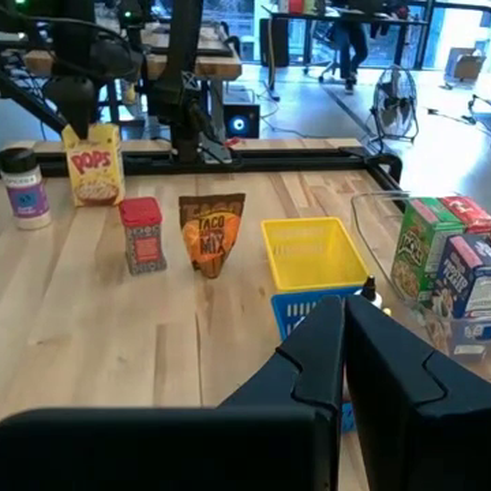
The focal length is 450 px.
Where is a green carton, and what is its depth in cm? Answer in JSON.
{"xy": [431, 224], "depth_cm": 49.7}
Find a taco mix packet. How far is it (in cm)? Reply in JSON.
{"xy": [210, 213], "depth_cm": 54.6}
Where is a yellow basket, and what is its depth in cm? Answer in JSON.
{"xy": [314, 257], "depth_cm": 63.2}
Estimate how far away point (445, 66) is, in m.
5.02
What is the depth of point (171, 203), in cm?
74.0
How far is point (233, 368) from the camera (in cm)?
46.1
